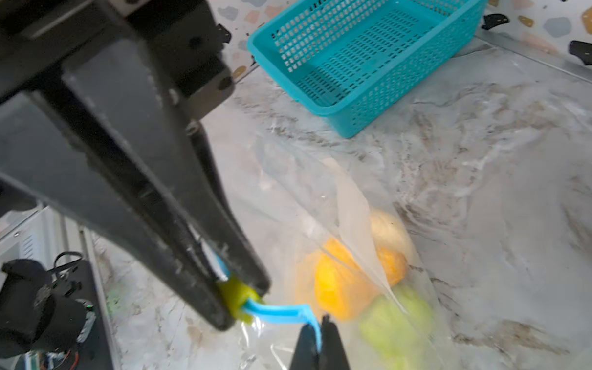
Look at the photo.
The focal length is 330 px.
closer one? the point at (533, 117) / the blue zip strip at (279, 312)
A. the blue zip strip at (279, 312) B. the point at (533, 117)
A. the blue zip strip at (279, 312)
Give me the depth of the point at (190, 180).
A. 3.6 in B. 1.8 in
A. 3.6 in
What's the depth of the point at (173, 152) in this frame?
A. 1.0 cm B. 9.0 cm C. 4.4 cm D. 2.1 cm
B. 9.0 cm
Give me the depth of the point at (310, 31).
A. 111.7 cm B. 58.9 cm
B. 58.9 cm
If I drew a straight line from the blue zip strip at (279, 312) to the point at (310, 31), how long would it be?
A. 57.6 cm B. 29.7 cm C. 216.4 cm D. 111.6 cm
A. 57.6 cm
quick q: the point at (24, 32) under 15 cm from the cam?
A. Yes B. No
A. Yes
